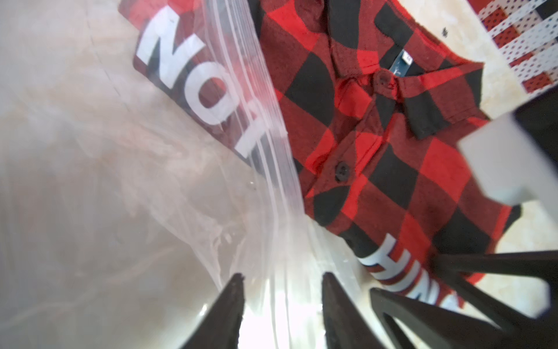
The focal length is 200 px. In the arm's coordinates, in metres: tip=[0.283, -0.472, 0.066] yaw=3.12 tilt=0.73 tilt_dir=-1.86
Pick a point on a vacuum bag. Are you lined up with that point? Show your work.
Vacuum bag: at (136, 226)
Spot straight below the gripper: (265, 262)
Offset right in the picture ≈ -0.088 m
Offset up in the picture ≈ 0.024 m
Picture right, in the arm's axes = (cos(yaw), sin(yaw)) = (cos(3.12), sin(3.12)) = (-1.000, 0.022)
Picture up, in the arm's axes = (-sin(yaw), cos(yaw)) = (-0.022, -1.000)
Move = offset right · picture right + offset up · picture up = -0.088 · (-1.000, 0.022) + 0.024 · (-0.022, -1.000) = (0.087, -0.026) m
Goal = tip + move = (0.283, -0.472) + (0.087, -0.026) = (0.370, -0.498) m
Distance to move = √(0.087² + (-0.026)²) = 0.091 m
Lined up (within 0.02 m)? 0.091 ≥ 0.02, so no
